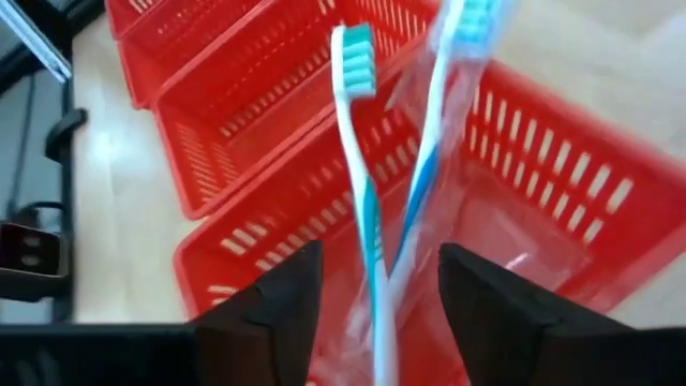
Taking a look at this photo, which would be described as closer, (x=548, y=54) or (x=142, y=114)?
(x=548, y=54)

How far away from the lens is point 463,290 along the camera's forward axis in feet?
0.283

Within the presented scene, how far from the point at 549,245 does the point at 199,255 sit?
0.154m

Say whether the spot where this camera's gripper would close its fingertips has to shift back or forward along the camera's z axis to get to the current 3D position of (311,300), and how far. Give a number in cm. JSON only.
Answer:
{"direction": "back", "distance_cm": 2.3}

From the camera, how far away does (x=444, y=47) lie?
0.126m

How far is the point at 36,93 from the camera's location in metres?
0.465

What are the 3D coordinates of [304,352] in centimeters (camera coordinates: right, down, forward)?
(-1.0, 3.7, 8.2)

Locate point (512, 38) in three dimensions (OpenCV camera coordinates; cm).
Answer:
(10.1, -9.5, 20.8)

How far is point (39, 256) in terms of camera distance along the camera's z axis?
0.255 meters

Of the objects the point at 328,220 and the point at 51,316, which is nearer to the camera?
the point at 328,220

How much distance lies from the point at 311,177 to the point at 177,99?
124mm

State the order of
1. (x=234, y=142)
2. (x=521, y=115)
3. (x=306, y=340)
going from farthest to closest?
(x=234, y=142), (x=521, y=115), (x=306, y=340)

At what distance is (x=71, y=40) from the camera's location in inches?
19.76

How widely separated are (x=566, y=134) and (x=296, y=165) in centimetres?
10.5

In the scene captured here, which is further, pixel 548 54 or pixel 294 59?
pixel 294 59

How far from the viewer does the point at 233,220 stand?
0.159 metres

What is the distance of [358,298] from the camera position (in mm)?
168

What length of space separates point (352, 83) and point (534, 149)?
0.077 meters

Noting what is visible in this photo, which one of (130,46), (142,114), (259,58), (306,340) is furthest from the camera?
(142,114)

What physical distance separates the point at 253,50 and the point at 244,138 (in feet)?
0.202

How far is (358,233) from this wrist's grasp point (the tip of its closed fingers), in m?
0.076

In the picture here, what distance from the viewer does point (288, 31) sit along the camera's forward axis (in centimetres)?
23.1

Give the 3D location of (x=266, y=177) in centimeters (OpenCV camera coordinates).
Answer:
(-3.5, -0.8, 15.5)

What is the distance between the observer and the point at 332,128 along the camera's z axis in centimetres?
15.4

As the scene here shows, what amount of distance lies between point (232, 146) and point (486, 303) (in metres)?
0.223

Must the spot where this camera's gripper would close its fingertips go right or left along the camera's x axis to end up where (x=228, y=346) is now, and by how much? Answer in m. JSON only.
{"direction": "left", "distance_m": 0.025}

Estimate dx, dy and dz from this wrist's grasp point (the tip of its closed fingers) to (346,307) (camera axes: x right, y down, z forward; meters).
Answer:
(-0.010, 0.036, 0.060)
